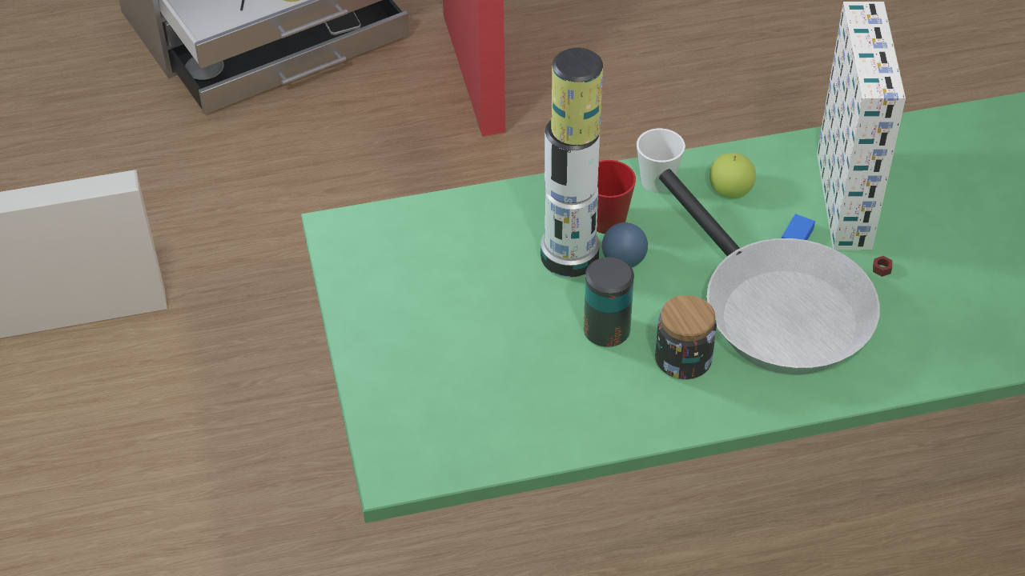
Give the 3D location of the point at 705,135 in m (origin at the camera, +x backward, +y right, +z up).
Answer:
(-3.874, 0.431, 0.341)

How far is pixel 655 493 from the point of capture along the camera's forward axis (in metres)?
3.23

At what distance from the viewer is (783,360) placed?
2.40 m

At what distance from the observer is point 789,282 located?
249.3 cm

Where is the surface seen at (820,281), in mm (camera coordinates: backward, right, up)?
(-2494, 443, 10)

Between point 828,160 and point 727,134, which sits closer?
point 828,160

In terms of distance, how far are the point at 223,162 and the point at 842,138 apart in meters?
1.76

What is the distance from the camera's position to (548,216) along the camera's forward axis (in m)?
2.44

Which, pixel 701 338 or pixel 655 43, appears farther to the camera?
pixel 655 43

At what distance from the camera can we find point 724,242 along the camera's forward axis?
2.49m

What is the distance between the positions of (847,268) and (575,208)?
0.40m

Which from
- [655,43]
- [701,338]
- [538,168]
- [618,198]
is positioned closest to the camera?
[701,338]

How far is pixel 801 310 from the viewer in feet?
8.06

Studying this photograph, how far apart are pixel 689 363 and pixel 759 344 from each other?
127mm

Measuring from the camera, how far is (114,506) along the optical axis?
3223 mm

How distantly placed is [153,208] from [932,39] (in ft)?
6.06

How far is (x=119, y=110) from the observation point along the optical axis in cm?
394.2
